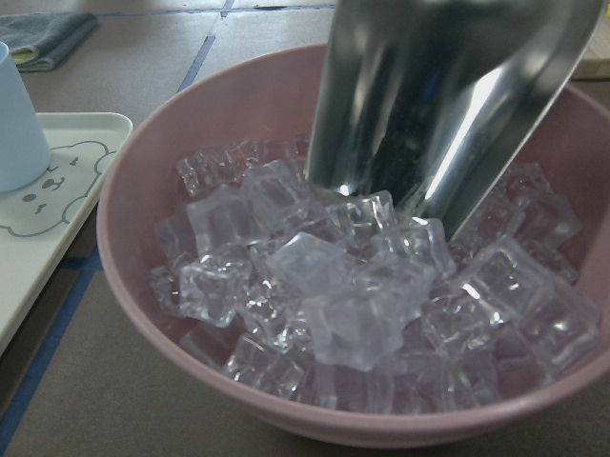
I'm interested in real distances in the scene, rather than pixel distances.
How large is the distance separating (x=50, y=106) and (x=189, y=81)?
12.8cm

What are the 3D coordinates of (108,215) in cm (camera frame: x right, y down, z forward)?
(-7.1, -0.6, 16.0)

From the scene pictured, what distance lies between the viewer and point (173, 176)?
20.9 centimetres

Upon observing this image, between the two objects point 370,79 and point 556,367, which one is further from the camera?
point 370,79

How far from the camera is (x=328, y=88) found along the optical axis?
0.659ft

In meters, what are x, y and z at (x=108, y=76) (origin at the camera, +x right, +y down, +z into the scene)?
(-0.197, -0.154, 0.442)

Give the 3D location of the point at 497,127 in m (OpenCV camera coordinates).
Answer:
(0.075, -0.041, 0.173)

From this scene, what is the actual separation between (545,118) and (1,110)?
32.3 centimetres

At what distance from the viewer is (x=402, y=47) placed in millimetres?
175

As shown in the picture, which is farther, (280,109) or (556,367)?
(280,109)

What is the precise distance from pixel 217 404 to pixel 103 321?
0.277 ft

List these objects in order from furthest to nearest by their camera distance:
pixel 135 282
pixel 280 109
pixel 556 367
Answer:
pixel 280 109 > pixel 135 282 > pixel 556 367

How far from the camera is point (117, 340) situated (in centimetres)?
23.3

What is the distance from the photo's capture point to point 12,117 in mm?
299

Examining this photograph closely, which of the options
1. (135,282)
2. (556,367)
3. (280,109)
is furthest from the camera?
(280,109)

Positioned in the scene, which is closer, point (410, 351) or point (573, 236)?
point (410, 351)

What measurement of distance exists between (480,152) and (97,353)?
0.681 feet

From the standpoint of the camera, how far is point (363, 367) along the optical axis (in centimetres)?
14.8

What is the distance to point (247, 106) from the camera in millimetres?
235

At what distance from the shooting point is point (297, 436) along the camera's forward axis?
192 millimetres

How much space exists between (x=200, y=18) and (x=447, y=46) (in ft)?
1.448

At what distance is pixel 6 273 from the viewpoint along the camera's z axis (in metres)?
0.269

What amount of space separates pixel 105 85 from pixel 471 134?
0.377 meters
